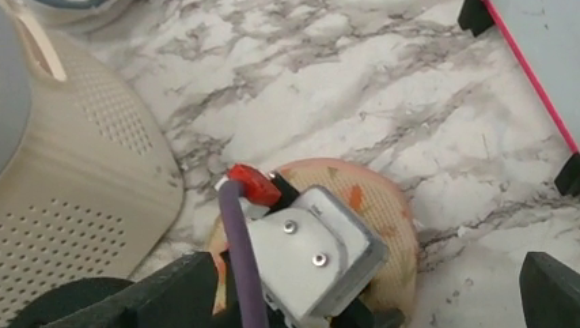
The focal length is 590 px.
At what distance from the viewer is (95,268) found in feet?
1.726

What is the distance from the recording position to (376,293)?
38.5cm

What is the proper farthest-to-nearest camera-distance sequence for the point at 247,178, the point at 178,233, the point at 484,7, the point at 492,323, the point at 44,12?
the point at 44,12 → the point at 178,233 → the point at 484,7 → the point at 492,323 → the point at 247,178

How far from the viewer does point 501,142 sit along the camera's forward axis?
411 millimetres

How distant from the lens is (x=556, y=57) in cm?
35.5

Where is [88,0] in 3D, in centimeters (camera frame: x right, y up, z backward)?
(-19.7, 16.3, -63.8)

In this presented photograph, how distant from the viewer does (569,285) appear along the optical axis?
107 mm

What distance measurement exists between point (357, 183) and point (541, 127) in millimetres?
137

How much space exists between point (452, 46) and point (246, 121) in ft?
0.654

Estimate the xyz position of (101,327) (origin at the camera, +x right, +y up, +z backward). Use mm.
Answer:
(-30, -26, -100)

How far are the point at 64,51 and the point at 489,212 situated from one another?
39.8 cm

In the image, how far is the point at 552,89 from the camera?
1.197 feet

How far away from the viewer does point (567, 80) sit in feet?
1.142

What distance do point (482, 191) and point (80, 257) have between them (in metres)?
0.325

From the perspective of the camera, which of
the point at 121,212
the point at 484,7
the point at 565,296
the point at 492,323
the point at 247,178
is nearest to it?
the point at 565,296

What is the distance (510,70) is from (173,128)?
328mm

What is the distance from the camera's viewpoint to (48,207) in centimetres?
45.9

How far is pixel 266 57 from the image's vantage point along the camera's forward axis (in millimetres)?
567

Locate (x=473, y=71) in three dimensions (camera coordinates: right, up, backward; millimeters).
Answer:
(142, 72, -443)

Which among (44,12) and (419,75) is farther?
(44,12)

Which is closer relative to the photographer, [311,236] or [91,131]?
[311,236]

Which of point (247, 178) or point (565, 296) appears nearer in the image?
point (565, 296)

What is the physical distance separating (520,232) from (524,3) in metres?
0.155
